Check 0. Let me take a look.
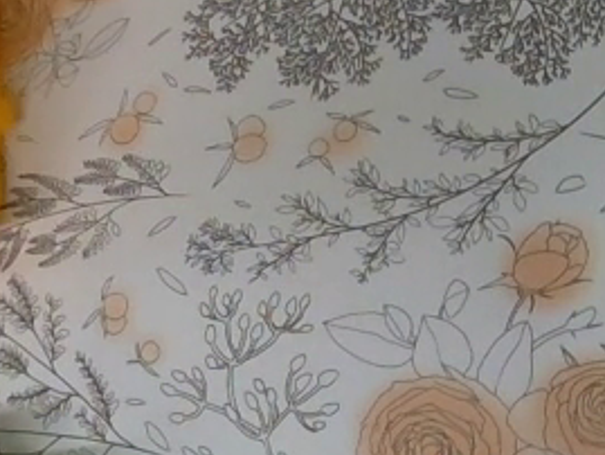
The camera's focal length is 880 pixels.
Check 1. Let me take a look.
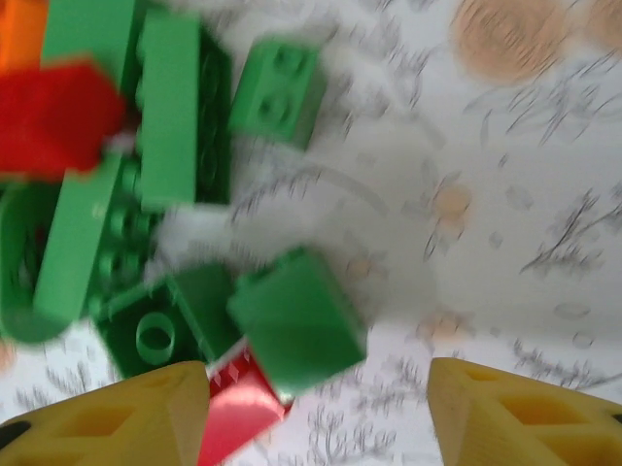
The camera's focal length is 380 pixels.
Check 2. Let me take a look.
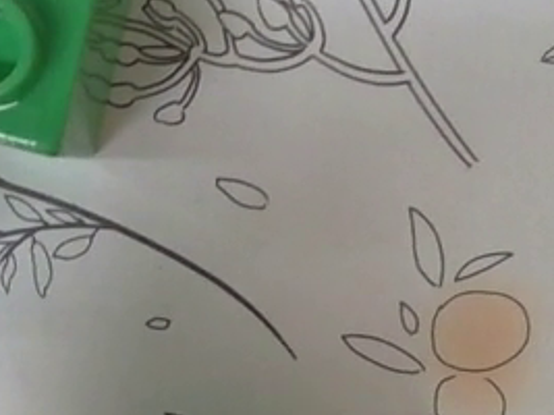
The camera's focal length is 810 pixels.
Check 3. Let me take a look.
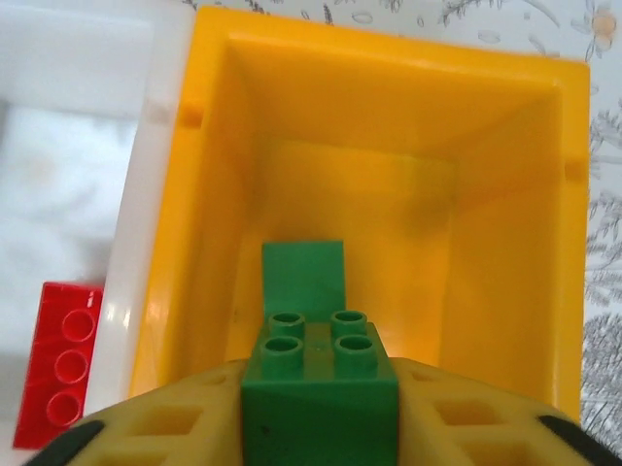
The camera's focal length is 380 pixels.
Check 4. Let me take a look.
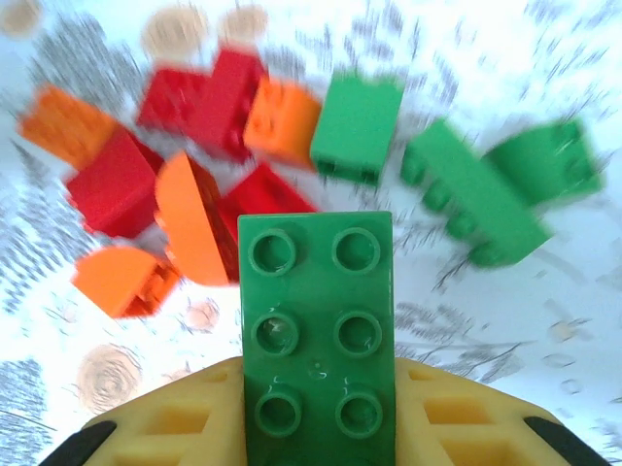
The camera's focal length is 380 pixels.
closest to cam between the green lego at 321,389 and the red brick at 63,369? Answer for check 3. The green lego.
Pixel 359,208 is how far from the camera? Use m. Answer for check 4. About 0.185 meters.
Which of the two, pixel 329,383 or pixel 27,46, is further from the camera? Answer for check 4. Pixel 27,46.
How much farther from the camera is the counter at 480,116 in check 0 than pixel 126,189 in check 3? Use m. 0.145 meters.
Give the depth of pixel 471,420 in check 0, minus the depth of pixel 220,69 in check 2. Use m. 0.130 meters.
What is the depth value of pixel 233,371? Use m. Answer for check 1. About 0.130 meters.
